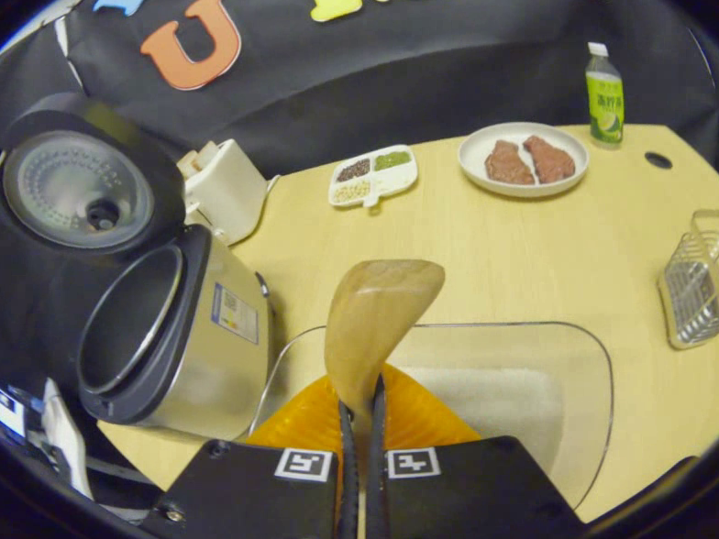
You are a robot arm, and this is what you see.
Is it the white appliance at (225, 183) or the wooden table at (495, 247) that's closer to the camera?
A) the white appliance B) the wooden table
B
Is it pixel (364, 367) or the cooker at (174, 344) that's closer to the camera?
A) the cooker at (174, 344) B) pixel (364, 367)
B
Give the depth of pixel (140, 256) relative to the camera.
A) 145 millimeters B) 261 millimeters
B
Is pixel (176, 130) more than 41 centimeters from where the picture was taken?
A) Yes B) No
A
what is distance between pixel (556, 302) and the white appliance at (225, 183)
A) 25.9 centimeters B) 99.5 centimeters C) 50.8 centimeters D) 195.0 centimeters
C
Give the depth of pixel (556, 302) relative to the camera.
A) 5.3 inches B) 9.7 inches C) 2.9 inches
B
